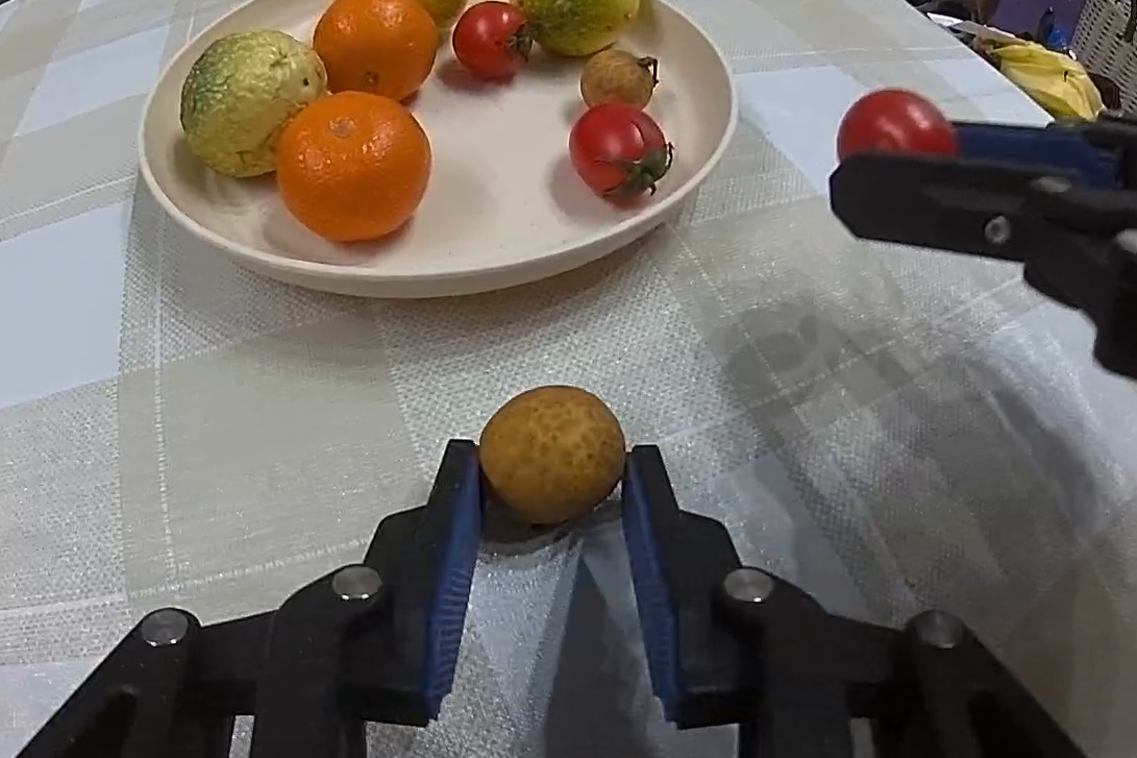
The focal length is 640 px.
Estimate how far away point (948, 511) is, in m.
0.131
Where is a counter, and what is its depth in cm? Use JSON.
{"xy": [49, 372], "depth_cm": 13.7}
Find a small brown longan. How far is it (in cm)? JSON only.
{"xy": [551, 453], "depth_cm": 10.8}
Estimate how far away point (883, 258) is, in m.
0.186
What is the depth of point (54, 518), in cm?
11.2
